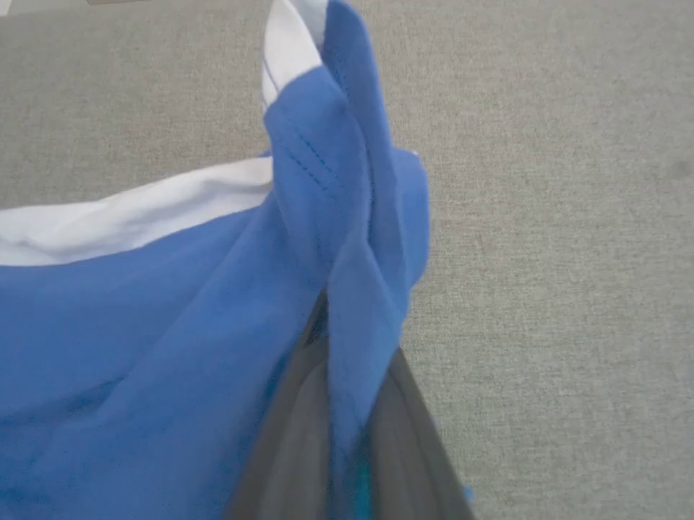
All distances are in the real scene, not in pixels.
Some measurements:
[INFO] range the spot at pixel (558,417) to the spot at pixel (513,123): 0.14 m.
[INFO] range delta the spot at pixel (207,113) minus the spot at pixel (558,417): 0.04 m.
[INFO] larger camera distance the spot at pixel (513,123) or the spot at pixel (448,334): The spot at pixel (513,123).
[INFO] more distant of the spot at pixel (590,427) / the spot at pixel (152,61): The spot at pixel (152,61).
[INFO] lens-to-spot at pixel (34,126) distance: 0.18 m.
